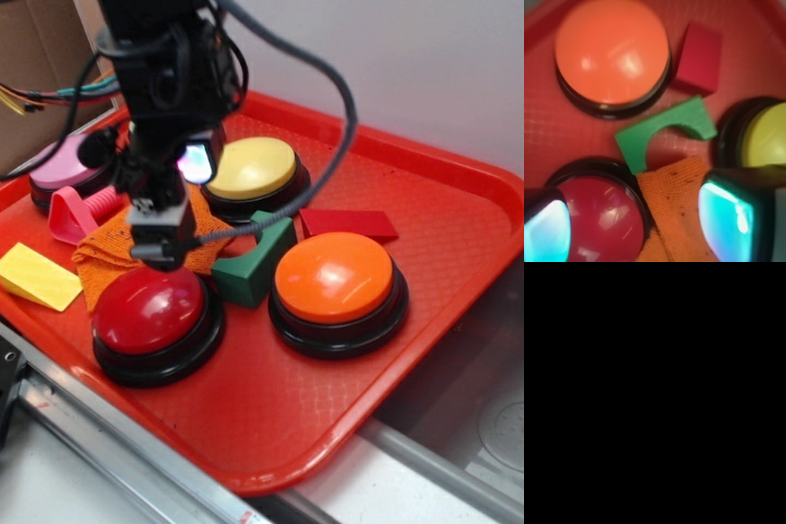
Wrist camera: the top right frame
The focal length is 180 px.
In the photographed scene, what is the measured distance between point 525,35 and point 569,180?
114 mm

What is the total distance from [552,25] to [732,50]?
0.150 meters

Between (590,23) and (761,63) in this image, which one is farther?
(761,63)

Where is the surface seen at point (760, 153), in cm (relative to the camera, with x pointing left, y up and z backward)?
(-6.8, -1.5, -11.9)

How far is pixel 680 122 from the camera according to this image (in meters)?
0.115

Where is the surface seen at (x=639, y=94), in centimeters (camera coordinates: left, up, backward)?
(0.9, 2.2, -11.0)

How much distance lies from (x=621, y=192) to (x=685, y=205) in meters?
0.041

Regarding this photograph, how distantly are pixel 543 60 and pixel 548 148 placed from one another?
0.228 feet

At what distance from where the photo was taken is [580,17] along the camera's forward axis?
10.7 centimetres

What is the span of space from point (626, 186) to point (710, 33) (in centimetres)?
13.4

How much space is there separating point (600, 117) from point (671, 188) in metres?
0.071

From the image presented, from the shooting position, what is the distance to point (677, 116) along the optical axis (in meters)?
0.115

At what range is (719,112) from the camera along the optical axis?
15.2 cm

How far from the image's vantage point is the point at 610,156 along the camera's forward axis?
0.446 ft

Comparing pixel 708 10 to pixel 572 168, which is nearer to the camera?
pixel 572 168

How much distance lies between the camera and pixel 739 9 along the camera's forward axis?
161 millimetres

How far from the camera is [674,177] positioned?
113mm

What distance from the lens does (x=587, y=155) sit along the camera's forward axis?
0.135 m

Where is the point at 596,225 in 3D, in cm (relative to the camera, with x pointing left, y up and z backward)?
(3.5, -5.7, -10.3)

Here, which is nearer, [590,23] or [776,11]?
[590,23]

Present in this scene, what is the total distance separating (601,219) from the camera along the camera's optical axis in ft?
0.341
